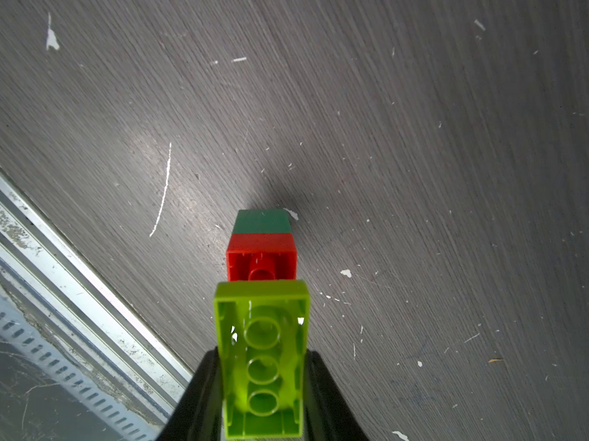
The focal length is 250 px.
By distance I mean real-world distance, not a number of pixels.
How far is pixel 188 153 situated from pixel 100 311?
171 millimetres

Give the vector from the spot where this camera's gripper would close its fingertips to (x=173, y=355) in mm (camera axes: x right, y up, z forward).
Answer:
(-117, -81, 151)

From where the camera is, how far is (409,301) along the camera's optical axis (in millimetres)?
249

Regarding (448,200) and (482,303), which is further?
(482,303)

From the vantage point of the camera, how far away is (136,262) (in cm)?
20.8

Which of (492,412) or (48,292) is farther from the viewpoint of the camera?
(492,412)

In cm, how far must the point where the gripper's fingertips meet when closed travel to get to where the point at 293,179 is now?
13.4

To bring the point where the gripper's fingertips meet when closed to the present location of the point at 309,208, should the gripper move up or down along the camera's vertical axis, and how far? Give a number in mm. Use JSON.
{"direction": "up", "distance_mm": 61}

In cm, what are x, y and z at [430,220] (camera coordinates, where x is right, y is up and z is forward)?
(11.3, 0.0, 22.4)

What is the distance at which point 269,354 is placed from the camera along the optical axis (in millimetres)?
83

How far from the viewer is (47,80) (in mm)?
157

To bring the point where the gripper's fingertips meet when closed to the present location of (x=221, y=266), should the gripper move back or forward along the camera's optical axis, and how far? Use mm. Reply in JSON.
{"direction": "forward", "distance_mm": 123}

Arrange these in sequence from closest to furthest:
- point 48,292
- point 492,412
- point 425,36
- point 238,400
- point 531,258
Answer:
point 238,400 → point 425,36 → point 48,292 → point 531,258 → point 492,412

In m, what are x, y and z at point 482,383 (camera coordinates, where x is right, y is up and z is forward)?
(0.203, -0.166, 0.294)

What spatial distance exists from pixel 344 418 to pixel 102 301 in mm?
250

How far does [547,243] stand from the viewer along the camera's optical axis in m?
0.243

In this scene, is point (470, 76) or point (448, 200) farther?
point (448, 200)

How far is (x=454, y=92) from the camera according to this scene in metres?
0.193

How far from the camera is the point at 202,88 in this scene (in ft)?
0.563

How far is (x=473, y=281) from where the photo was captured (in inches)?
9.78

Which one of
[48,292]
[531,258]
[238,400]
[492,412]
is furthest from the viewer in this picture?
[492,412]

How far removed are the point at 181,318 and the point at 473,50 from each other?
1.014ft

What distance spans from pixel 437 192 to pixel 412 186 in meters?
0.021

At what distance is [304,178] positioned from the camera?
0.200 meters

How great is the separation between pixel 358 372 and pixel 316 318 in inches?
3.28

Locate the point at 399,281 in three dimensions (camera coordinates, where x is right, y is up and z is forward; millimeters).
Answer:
(95, -53, 241)

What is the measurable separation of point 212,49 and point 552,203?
29.2 centimetres
